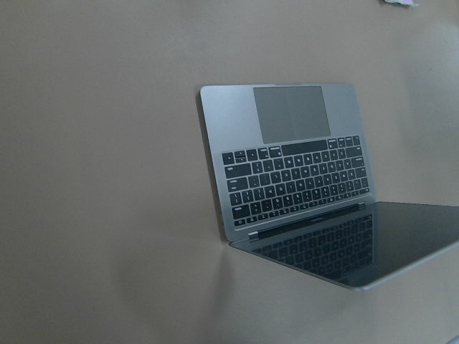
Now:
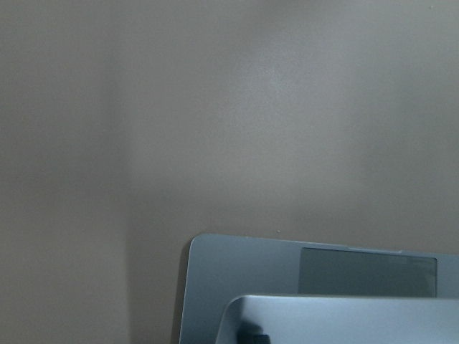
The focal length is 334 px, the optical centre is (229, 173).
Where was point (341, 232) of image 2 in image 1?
[270, 80]
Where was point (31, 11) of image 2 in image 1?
out of view
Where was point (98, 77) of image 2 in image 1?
[127, 12]
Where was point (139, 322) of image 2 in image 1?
[186, 134]
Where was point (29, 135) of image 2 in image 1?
[104, 47]
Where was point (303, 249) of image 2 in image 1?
[253, 88]
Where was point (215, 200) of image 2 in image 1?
[203, 70]
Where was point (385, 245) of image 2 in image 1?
[294, 84]
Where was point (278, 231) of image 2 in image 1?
[239, 83]
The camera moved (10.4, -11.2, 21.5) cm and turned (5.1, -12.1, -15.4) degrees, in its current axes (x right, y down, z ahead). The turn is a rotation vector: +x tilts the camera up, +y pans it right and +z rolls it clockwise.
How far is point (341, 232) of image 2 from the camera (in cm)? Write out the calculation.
Match in image 1: (270, 80)
Lens distortion: small
Corrected for the turn = (270, 80) rotated by (-5.1, 12.1, 15.4) degrees = (363, 131)
Parallax in y = 131 - 232 = -101 px
Pixels from centre = 131 - 173 = -42 px
Depth = (focal length · move down - pixels from centre · move ahead) / parallax = (334 · (-11.2) - (-42) · 21.5) / (-101) = (-3740.8 - (-903)) / (-101) = -2837.8 / (-101) = 28.1 cm
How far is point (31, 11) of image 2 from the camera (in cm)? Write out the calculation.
Match in image 1: out of view, so can't triangulate
Depth by eye ≈ 21.7 cm
